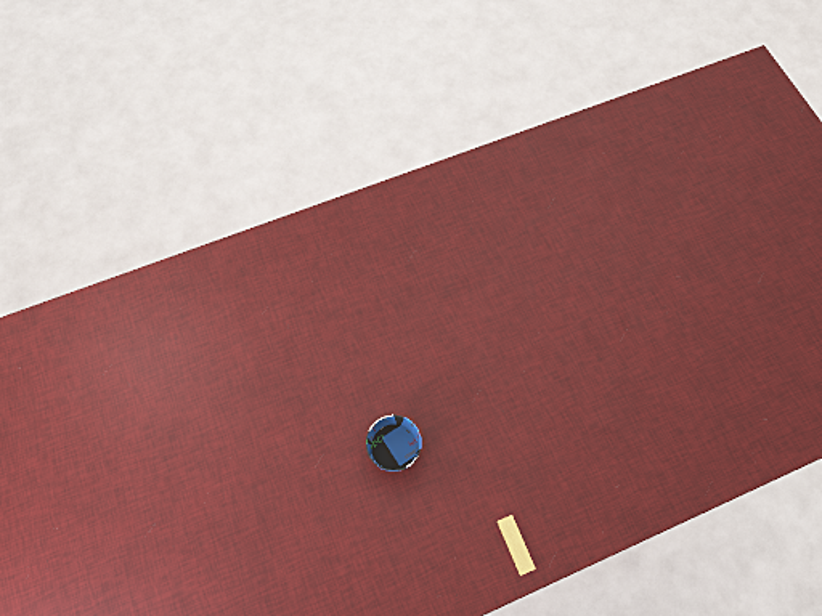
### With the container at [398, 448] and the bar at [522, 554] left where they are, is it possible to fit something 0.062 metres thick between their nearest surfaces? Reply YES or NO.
YES

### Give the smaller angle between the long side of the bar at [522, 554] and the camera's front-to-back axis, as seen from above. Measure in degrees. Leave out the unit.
23

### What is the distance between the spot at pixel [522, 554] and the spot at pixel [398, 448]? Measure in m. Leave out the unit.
0.213

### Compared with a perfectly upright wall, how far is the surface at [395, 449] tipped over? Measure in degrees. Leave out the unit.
90

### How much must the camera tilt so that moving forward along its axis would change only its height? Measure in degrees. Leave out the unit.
21

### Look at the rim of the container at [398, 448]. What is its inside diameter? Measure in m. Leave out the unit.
0.071

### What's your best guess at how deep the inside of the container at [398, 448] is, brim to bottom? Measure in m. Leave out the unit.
0.036

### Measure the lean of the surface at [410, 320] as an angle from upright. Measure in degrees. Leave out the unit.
90

